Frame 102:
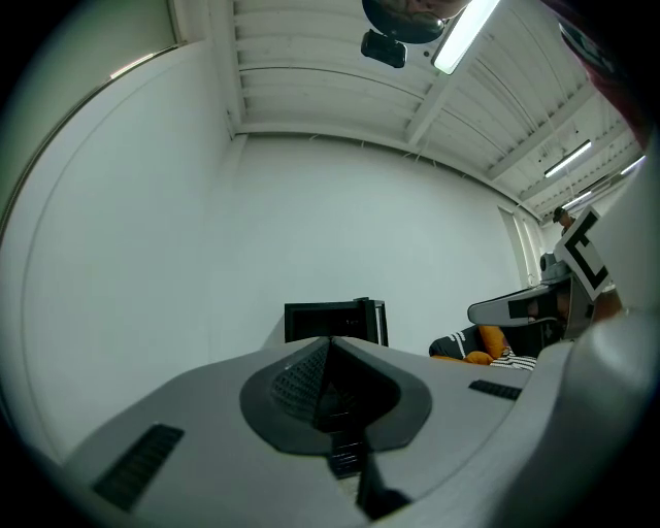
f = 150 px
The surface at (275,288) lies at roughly 1040 mm from the camera.
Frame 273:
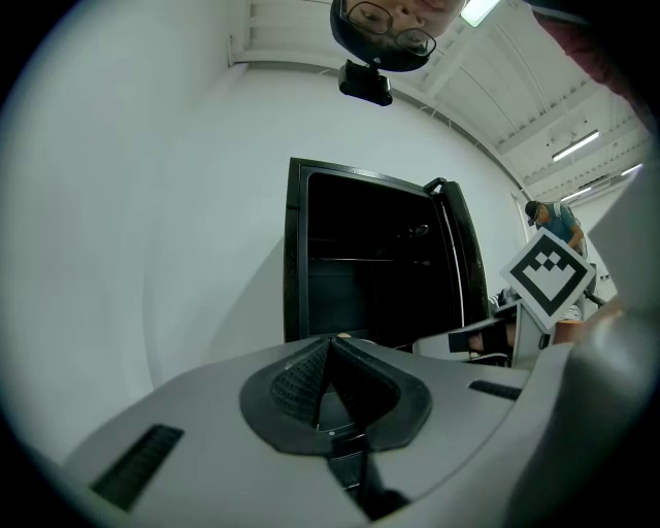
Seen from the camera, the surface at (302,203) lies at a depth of 241 mm.
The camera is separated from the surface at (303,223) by 235 mm.
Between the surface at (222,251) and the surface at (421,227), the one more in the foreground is the surface at (421,227).
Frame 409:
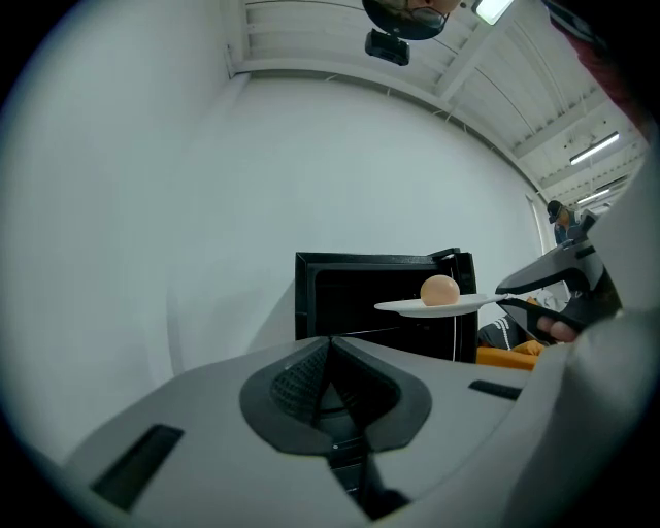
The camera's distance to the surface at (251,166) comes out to 518 mm.
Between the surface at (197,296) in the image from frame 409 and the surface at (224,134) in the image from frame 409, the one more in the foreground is the surface at (197,296) in the image from frame 409.
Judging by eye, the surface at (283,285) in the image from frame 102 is 1056 mm from the camera.
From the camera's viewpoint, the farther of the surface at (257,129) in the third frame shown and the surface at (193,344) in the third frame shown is the surface at (257,129) in the third frame shown.
